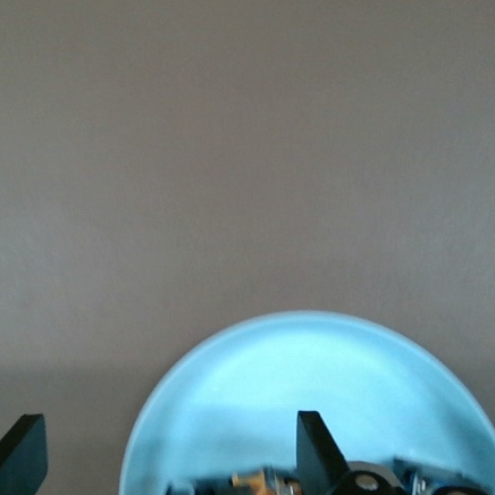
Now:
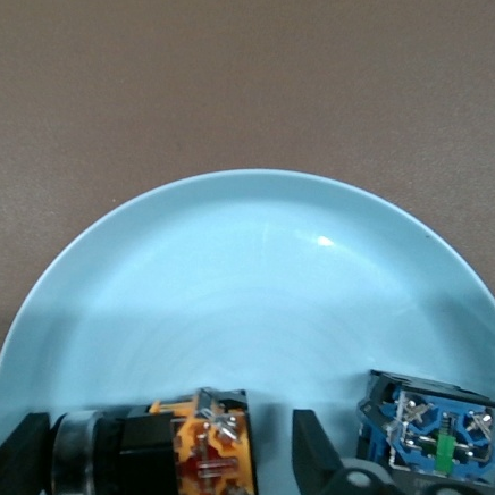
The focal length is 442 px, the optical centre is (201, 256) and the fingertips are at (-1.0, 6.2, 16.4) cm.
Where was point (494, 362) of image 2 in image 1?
[484, 456]
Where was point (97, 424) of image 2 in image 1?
[195, 493]
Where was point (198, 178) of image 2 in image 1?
[268, 317]
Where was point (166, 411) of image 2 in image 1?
[244, 485]
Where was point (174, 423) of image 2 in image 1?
[251, 493]
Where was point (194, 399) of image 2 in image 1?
[262, 474]
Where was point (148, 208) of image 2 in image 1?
[232, 336]
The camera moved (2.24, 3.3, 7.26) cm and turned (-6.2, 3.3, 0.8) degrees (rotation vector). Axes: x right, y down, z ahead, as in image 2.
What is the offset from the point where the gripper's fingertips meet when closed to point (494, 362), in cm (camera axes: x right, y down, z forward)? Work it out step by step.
Same point in image 1: (484, 456)
Lens distortion: small
With the camera's turn undone = (484, 456) rotated by (6.2, -3.3, -0.8) degrees = (441, 392)
Parallax in x = 441 − 494 = -53 px
Pixels from centre = 441 − 201 = 240 px
Depth = (focal length × move right − pixels from centre × move ahead) / parallax = (442 × 2.24 − 240 × 7.26) / (-53) = (990.08 − 1742.4) / (-53) = -752.32 / (-53) = 14.2 cm
Right of the camera = (x − centre x) × depth / focal length = (494 − 201) × 14.2 / 442 = 9.4 cm
Down from the camera = (y − centre y) × depth / focal length = (362 − 256) × 14.2 / 442 = 3.4 cm
Offset = (right, down, depth) − fingertips = (9.4, 3.4, 14.2) − (-1.0, 6.2, 16.4) = (10.4, -2.8, -2.2) cm
Between the fingers? no
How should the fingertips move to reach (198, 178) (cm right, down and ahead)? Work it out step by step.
Same point in image 1: (268, 317)
Lens distortion: small
With the camera's turn undone = (268, 317) rotated by (6.2, -3.3, -0.8) degrees = (242, 268)
Parallax in y = 268 − 178 = 90 px
Pixels from centre = 268 − 256 = 12 px
Depth = (focal length × move down − pixels from centre × move ahead) / parallax = (442 × 3.3 − 12 × 7.26) / 90 = (1458.6 − 87.12) / 90 = 1371.48 / 90 = 15.2 cm
Right of the camera = (x − centre x) × depth / focal length = (198 − 201) × 15.2 / 442 = -0.1 cm
Down from the camera = (y − centre y) × depth / focal length = (178 − 256) × 15.2 / 442 = -2.7 cm
Offset = (right, down, depth) − fingertips = (-0.1, -2.7, 15.2) − (-1.0, 6.2, 16.4) = (0.9, -8.9, -1.2) cm
Between the fingers? no
